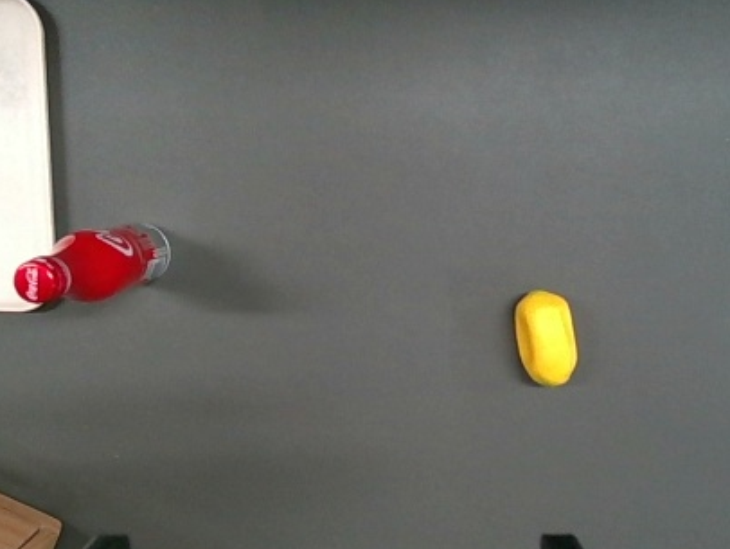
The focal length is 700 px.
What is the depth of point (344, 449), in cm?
63.3
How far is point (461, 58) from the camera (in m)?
0.573
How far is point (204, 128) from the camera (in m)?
0.585
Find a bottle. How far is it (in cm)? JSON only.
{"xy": [89, 265], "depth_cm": 46.7}
